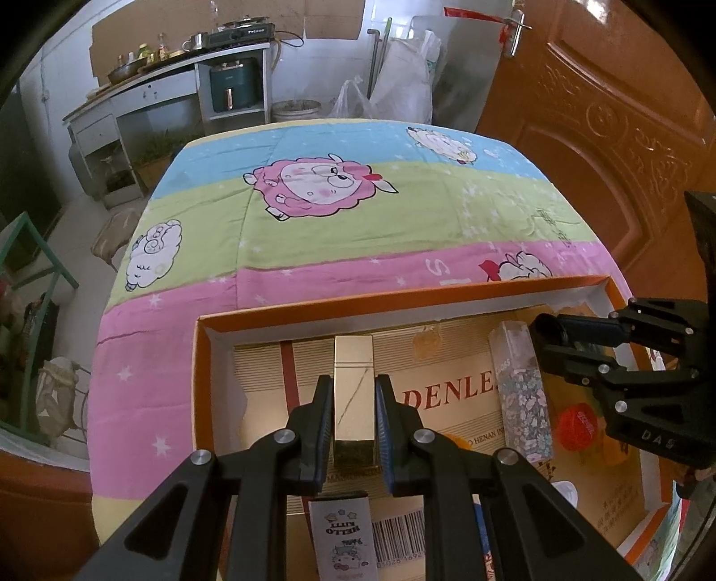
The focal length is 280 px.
Prompt: Guess how far the spot at column 342, row 470 is from the lens. (Unit: millimeters)
Response: 109mm

Prompt: distance camera the spot at column 239, row 123
(Unit: millimeters)
Response: 1074mm

Prompt: Could you estimate how far the spot at column 399, row 523 is from the camera in millimeters?
Response: 97mm

Prompt: What's the camera depth reading for the spot at column 351, row 354 in millimeters?
Response: 123mm

Prompt: please estimate depth for the spot at column 227, row 284
(Unit: millimeters)
Response: 157mm

Prompt: Straight-line distance, the spot at column 351, row 354 to the spot at column 524, row 447 in millimeters?
Response: 96mm

